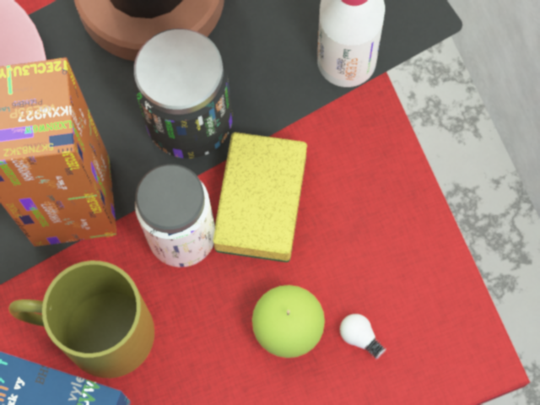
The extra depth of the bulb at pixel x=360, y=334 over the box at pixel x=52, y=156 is 0.14 m.
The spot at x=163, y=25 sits 1.06 m from the camera.
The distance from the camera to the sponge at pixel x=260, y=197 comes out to 1.01 m.
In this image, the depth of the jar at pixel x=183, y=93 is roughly 0.95 m.
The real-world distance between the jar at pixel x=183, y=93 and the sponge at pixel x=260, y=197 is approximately 0.12 m.
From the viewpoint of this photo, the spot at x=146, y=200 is 0.93 m away.
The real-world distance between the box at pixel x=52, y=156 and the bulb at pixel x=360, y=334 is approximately 0.31 m.
